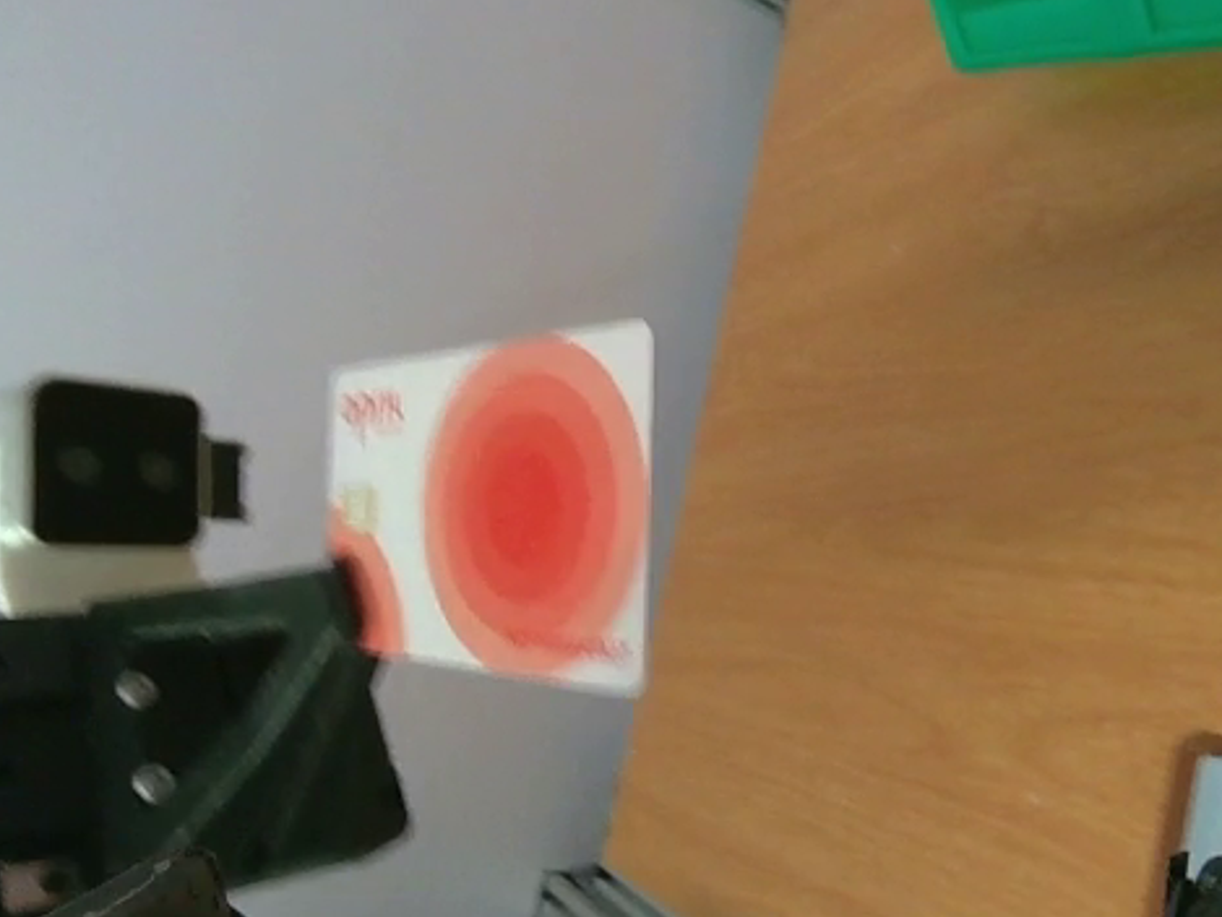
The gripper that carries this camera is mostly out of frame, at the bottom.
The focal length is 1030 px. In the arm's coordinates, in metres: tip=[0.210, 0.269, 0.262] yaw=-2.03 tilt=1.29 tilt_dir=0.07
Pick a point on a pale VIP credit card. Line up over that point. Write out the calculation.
Pale VIP credit card: pixel (491, 465)
Where the gripper would land: right of the picture
Error right in the picture ≈ -0.050 m
Error up in the picture ≈ 0.077 m
Picture right, in the arm's axes = (cos(yaw), sin(yaw)) = (cos(-2.03), sin(-2.03)) = (-0.443, -0.896)
Picture up, in the arm's axes = (-sin(yaw), cos(yaw)) = (0.896, -0.443)
Move = error right × picture right + error up × picture up = -0.050 × (-0.443, -0.896) + 0.077 × (0.896, -0.443) = (0.091, 0.011) m
Target = tip + move = (0.210, 0.269) + (0.091, 0.011) = (0.301, 0.280) m
Length of the move = √(0.091² + 0.011²) = 0.092 m
Lined up to begin with (within 0.02 m)? 0.092 ≥ 0.02, so no
